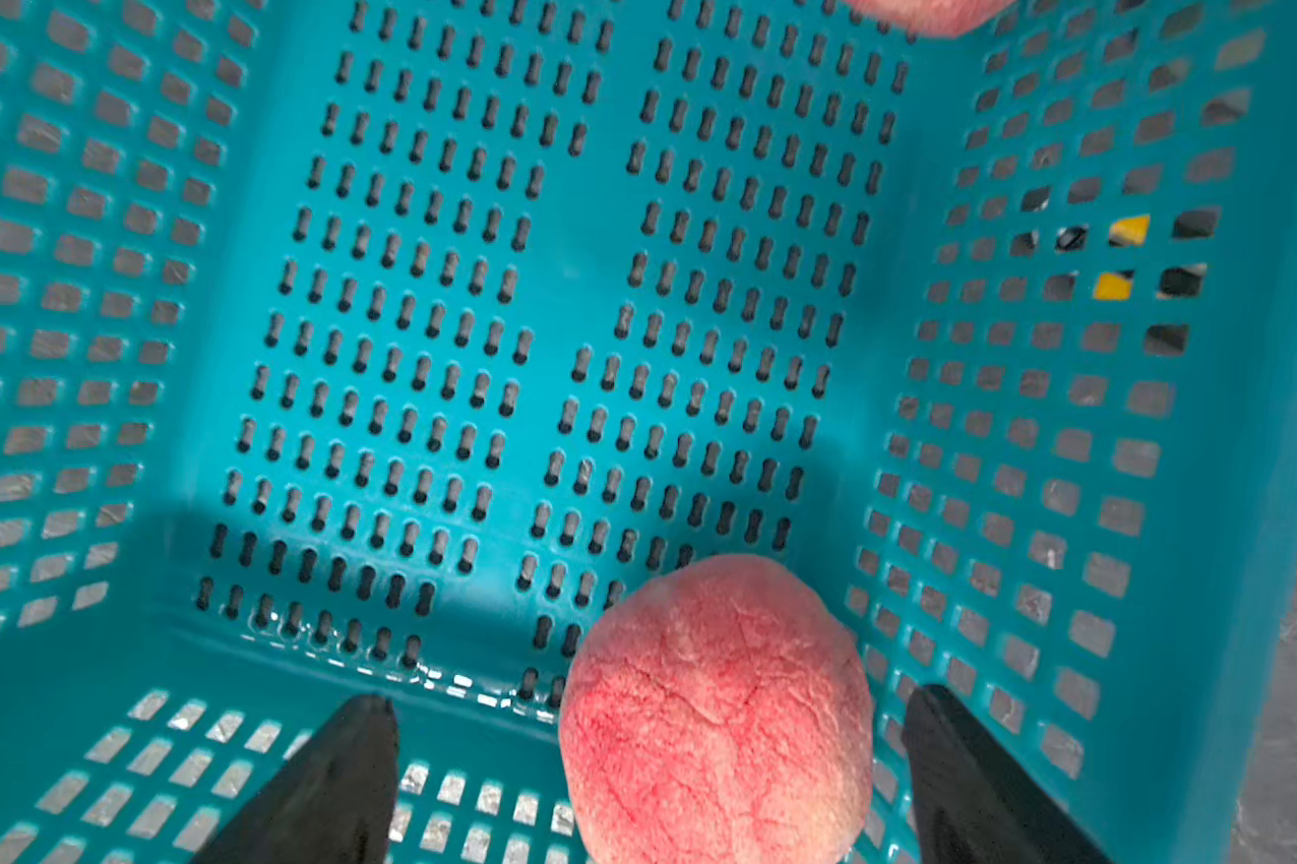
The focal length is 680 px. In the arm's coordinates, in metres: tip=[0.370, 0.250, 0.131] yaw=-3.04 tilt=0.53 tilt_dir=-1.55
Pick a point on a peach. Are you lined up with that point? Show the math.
Peach: at (715, 745)
Spot straight below the gripper: (637, 611)
Error right in the picture ~ 0.016 m
Error up in the picture ~ -0.021 m
Picture right, in the arm's axes = (cos(yaw), sin(yaw)) = (cos(-3.04), sin(-3.04)) = (-0.995, -0.101)
Picture up, in the arm's axes = (-sin(yaw), cos(yaw)) = (0.101, -0.995)
Move = error right * picture right + error up * picture up = 0.016 * (-0.995, -0.101) + (-0.021) * (0.101, -0.995) = (-0.018, 0.019) m
Target = tip + move = (0.370, 0.250) + (-0.018, 0.019) = (0.352, 0.269) m
Distance to move = sqrt((-0.018)**2 + 0.019**2) = 0.026 m
Lined up (within 0.02 m)? 0.026 >= 0.02, so no
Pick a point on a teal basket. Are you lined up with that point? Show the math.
Teal basket: at (3, 303)
Spot straight below the gripper: (637, 611)
Error right in the picture ~ -0.139 m
Error up in the picture ~ 0.064 m
Picture right, in the arm's axes = (cos(yaw), sin(yaw)) = (cos(-3.04), sin(-3.04)) = (-0.995, -0.101)
Picture up, in the arm's axes = (-sin(yaw), cos(yaw)) = (0.101, -0.995)
Move = error right * picture right + error up * picture up = -0.139 * (-0.995, -0.101) + 0.064 * (0.101, -0.995) = (0.145, -0.050) m
Target = tip + move = (0.370, 0.250) + (0.145, -0.050) = (0.515, 0.200) m
Distance to move = sqrt(0.145**2 + (-0.050)**2) = 0.153 m
Lined up (within 0.02 m)? 0.153 >= 0.02, so no
